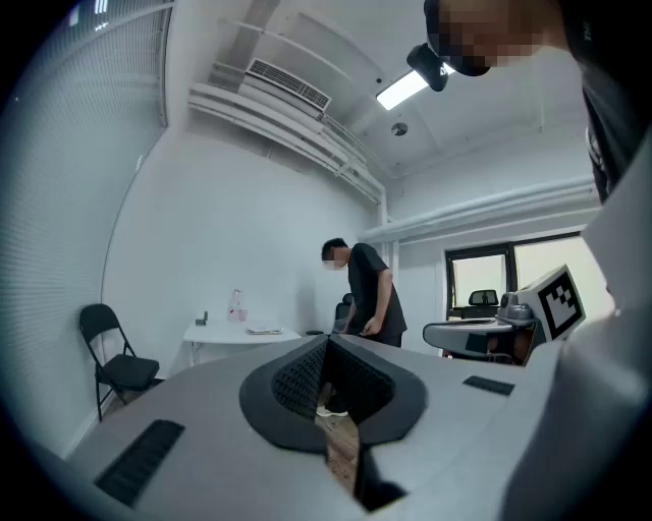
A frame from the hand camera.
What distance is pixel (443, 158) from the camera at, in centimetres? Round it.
188 centimetres

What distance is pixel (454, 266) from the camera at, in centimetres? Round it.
195 centimetres

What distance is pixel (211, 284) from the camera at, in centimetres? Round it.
122 centimetres

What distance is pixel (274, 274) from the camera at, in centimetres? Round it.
163 centimetres

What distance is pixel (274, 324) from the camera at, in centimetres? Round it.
142 centimetres

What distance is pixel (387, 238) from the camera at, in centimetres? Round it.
231 centimetres

